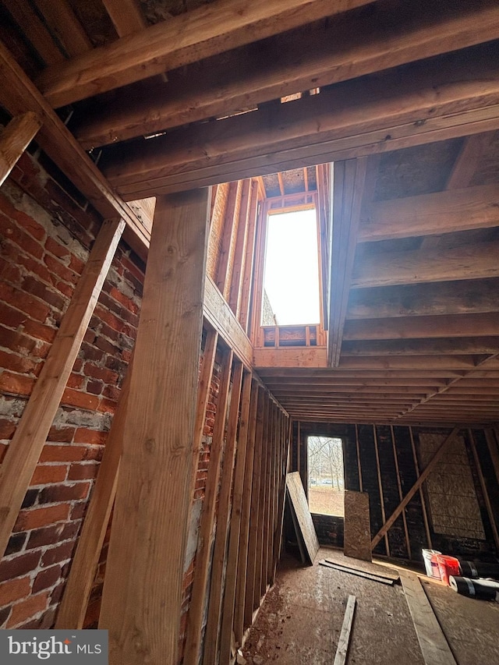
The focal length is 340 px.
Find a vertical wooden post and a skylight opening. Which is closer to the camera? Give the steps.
Vertical wooden post: at (95, 521), depth ≈ 116.8 cm
Skylight opening: at (291, 270), depth ≈ 423.8 cm
Depths: 116.8 < 423.8
Closer: vertical wooden post
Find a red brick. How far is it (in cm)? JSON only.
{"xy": [70, 453], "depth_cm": 113.0}
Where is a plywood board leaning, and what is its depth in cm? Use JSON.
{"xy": [302, 515], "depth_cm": 470.3}
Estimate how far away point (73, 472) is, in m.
1.136
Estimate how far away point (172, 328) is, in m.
0.903
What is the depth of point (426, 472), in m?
4.967
